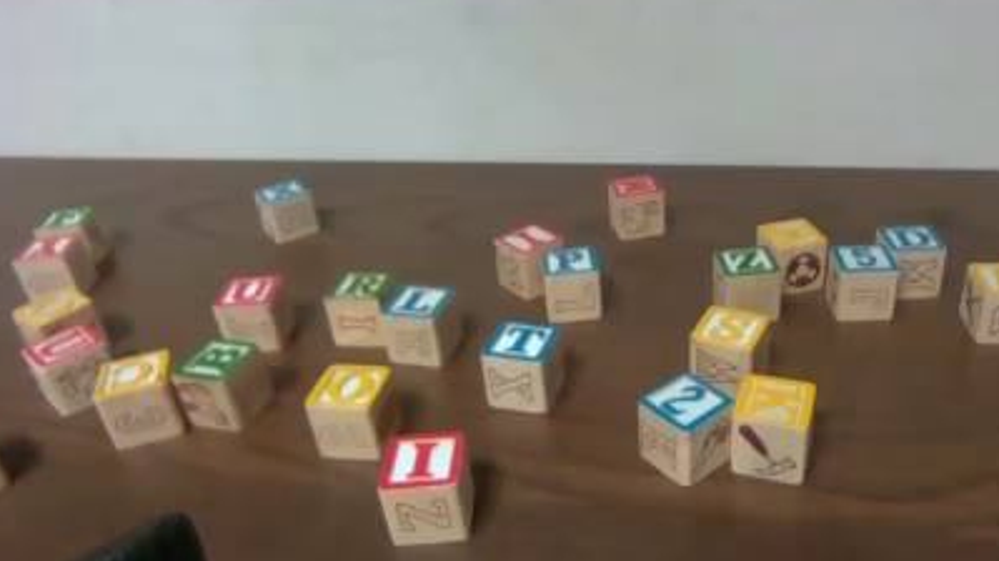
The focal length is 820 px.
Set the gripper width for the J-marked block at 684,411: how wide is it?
~0.04 m

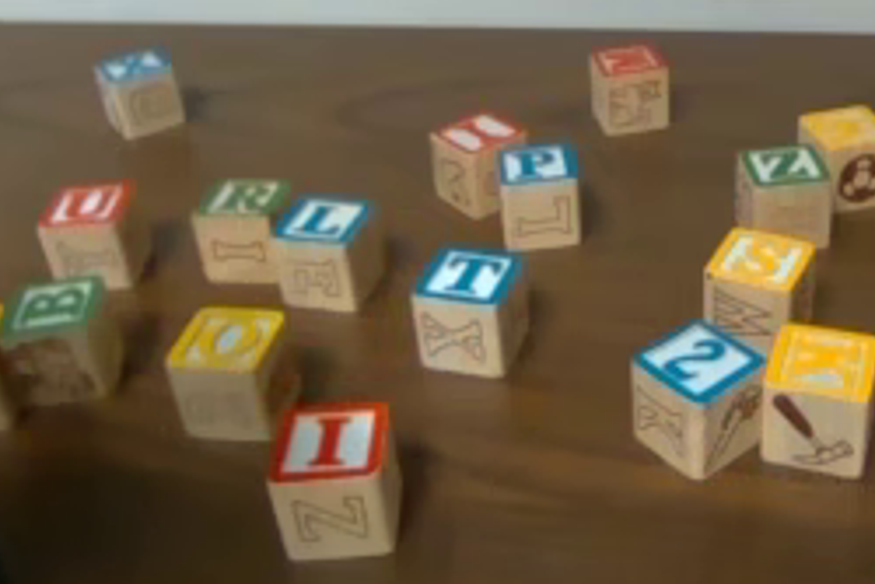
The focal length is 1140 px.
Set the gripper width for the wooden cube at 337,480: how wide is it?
~0.03 m

